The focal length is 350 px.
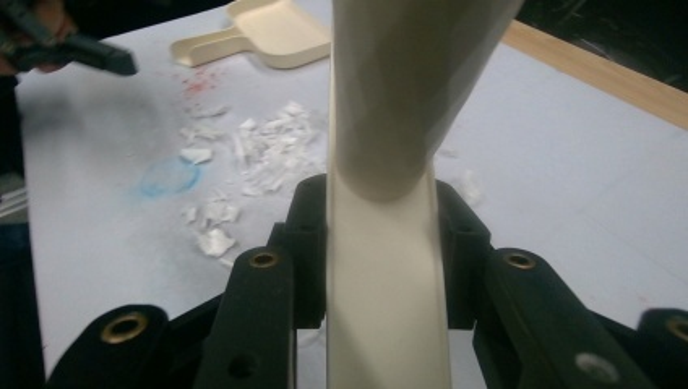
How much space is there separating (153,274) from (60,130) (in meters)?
0.21

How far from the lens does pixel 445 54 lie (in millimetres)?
59

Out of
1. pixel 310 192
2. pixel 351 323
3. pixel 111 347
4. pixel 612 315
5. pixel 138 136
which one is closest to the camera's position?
pixel 111 347

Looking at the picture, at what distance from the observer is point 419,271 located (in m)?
0.08

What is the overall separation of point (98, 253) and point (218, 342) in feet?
0.83

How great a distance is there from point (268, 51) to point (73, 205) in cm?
26.0

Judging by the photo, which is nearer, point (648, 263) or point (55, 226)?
point (648, 263)

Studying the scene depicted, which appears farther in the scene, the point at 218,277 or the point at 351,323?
the point at 218,277

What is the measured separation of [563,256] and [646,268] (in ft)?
0.17

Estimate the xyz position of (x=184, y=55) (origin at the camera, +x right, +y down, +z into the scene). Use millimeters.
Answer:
(-185, -161, 408)

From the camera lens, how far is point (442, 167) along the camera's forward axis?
0.29 metres

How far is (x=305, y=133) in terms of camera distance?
316 millimetres

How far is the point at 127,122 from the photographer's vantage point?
0.34m

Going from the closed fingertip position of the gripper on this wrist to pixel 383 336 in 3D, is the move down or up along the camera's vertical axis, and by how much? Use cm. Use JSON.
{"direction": "down", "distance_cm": 2.3}

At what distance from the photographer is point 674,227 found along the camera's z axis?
0.812ft

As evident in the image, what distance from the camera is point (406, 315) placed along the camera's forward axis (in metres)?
0.08

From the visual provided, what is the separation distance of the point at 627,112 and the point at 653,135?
0.107 ft

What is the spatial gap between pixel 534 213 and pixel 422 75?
236mm

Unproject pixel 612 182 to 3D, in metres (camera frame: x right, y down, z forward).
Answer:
(0.212, -0.009, 0.275)

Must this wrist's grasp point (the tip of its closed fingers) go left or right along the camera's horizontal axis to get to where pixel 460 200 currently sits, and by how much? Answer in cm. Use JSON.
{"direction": "right", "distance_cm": 2.2}

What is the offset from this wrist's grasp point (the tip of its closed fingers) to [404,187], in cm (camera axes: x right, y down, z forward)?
(0.7, -0.8, -2.0)

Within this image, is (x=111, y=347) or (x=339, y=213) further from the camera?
(x=339, y=213)

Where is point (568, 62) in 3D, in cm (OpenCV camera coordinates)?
(26.8, -15.7, 41.6)

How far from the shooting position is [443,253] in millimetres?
84

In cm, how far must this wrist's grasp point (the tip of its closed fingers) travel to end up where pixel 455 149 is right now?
21.5

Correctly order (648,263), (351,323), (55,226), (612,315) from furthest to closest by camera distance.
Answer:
(55,226)
(648,263)
(612,315)
(351,323)

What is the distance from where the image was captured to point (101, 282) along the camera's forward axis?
0.23 metres
